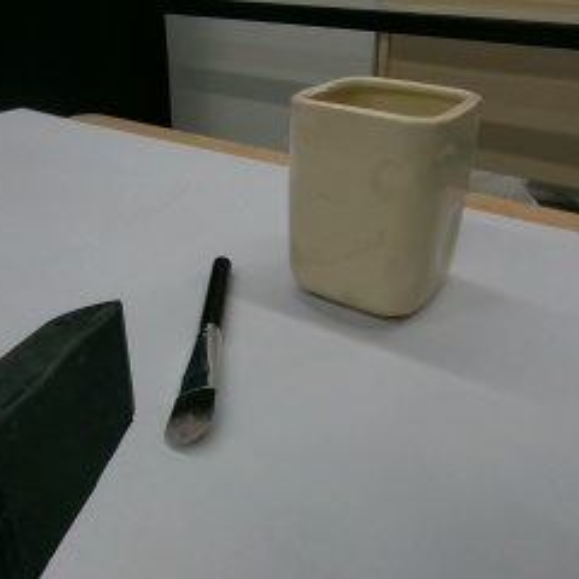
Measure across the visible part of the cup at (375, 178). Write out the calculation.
Physical size ≈ 12.8 cm
Opposite edges: (357, 307), (390, 80)
Size in pixels = √((390 - 357)² + (307 - 80)²) = 229 px
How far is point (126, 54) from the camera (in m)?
1.475
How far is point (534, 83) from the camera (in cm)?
126.8
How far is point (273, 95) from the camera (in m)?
1.636
